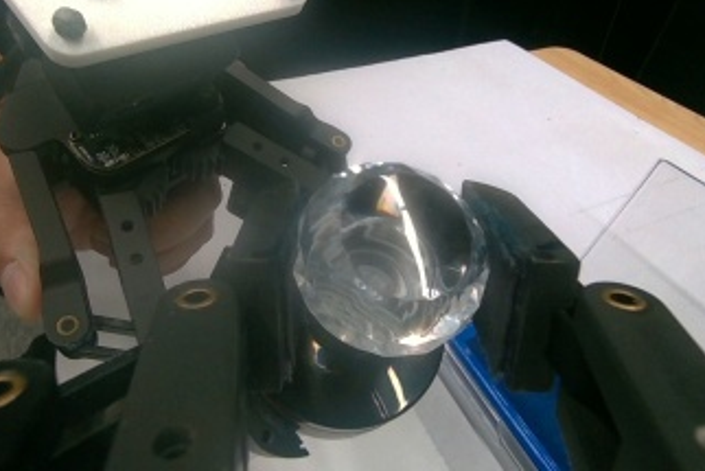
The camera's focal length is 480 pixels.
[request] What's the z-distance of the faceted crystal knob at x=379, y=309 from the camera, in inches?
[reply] 3.1 inches or so.
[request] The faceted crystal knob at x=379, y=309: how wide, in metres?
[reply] Around 0.035 metres across.
